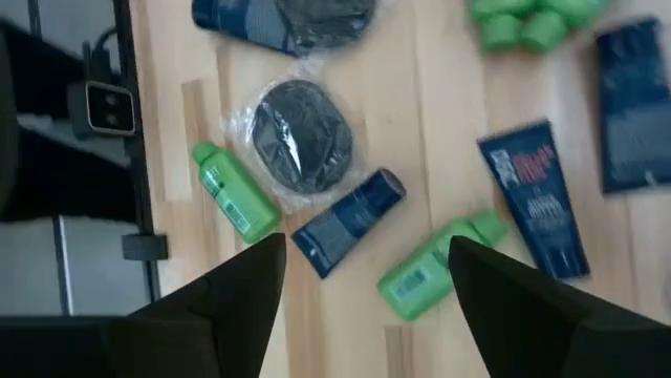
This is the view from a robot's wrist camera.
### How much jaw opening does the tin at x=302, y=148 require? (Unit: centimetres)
7.7

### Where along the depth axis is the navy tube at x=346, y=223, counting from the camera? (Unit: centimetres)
25.8

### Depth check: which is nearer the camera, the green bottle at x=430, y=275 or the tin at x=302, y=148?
green bottle

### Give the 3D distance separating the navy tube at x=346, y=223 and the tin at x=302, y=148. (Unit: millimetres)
71

